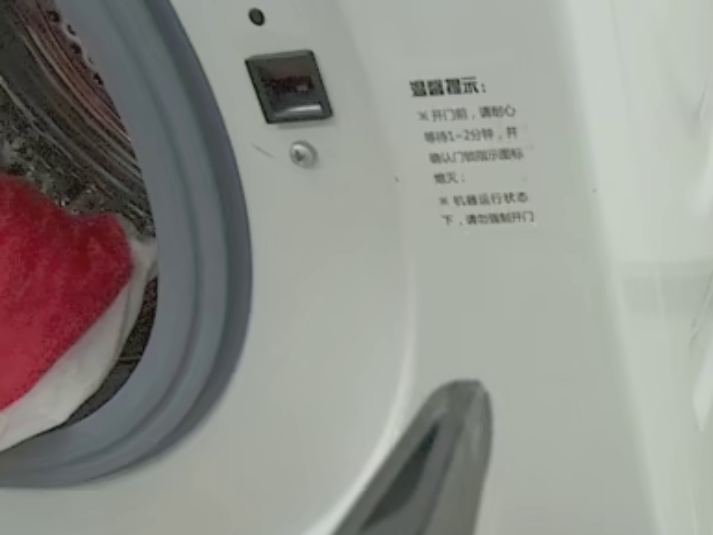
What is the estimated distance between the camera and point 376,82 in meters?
0.26

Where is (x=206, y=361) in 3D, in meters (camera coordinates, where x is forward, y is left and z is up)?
(0.364, 0.054, -0.035)

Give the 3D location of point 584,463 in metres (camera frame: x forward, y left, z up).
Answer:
(0.303, -0.076, -0.066)

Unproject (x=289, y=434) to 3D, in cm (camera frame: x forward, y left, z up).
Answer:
(37.1, 2.6, -6.5)

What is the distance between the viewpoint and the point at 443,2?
0.25 m

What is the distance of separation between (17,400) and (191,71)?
16.8cm

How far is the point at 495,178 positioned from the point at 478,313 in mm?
46

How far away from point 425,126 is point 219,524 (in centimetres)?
22.6

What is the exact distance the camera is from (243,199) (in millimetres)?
328

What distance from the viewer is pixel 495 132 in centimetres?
25.8

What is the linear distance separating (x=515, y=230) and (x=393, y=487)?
7.19 inches

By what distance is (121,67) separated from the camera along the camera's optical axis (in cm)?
31.0

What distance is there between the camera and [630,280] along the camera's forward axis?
0.902ft

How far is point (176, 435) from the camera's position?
394 millimetres

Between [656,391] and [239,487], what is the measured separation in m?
0.18

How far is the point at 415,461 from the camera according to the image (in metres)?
0.10

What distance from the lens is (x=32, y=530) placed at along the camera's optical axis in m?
0.47
